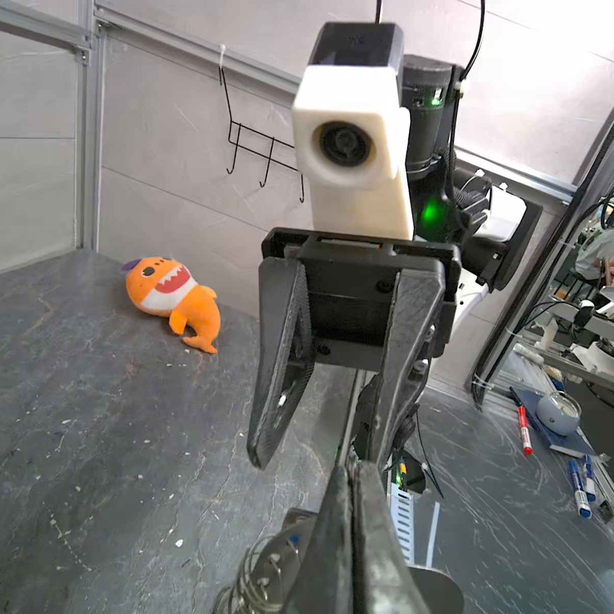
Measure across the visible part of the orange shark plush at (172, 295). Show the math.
True size ~ 21.7 cm
Edge pixels: (128, 262), (219, 330)
Apparent size = sqrt((219 - 128)**2 + (330 - 262)**2) = 114 px
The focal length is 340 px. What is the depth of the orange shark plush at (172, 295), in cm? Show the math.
Distance from the camera = focal length * true size / apparent size = 340 * 21.7 / 114 = 64.7 cm
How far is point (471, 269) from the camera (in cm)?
48.1
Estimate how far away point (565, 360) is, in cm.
117.9
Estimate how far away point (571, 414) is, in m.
0.790
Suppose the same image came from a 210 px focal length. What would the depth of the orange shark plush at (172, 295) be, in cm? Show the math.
Distance from the camera = focal length * true size / apparent size = 210 * 21.7 / 114 = 40.0 cm
